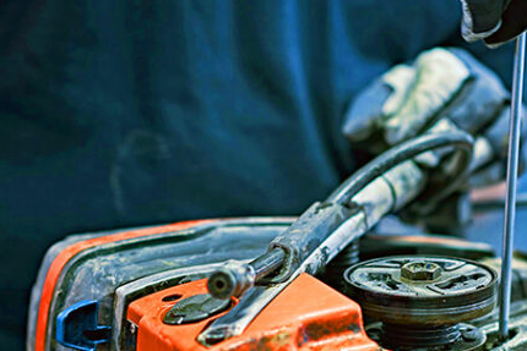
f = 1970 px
Input: What does the metal rod measure across? Use a full sentence.
Output: Measured across, the metal rod comes to 0.2 in.
Input: Depth of the metal rod from the viewer? Use a full sentence.
Output: The z-distance from the camera to the metal rod is 39.4 in.
